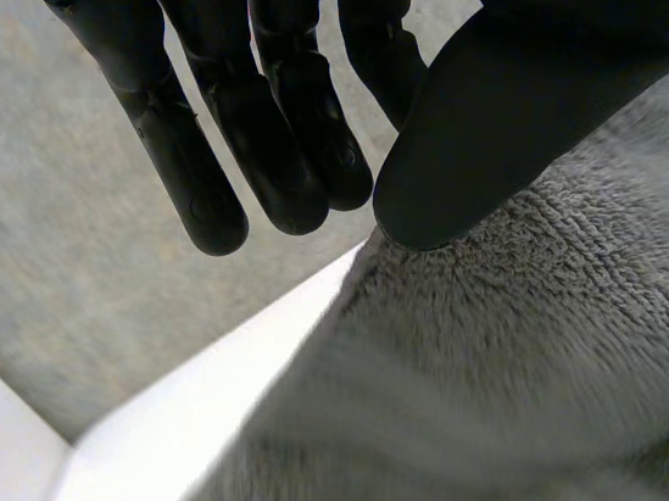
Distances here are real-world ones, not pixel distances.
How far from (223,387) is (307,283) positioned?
193mm

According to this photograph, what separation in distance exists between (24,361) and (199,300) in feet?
0.746

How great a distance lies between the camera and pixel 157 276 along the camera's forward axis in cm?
65.0

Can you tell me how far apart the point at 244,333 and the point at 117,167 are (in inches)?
10.60

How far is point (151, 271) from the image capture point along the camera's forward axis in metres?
0.646

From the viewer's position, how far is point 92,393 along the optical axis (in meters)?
0.661

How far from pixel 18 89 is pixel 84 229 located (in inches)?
6.95

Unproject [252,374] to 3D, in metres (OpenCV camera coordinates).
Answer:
(-0.092, 0.141, 0.549)

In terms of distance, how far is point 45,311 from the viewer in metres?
0.623

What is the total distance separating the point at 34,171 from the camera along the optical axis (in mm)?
584

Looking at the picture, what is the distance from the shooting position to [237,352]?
62.0 centimetres

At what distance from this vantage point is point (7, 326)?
2.020ft

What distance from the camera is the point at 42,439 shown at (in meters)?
0.612

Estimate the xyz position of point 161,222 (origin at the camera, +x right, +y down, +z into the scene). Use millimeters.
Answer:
(-227, -37, 636)

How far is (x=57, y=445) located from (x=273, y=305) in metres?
0.325

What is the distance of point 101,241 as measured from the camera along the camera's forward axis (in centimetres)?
62.2

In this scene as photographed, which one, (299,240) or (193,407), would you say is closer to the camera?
(193,407)

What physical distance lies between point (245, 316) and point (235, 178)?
196 millimetres

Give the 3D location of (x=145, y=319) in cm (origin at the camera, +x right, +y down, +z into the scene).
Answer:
(-25.5, 9.4, 65.8)

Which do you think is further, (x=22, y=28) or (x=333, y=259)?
(x=333, y=259)
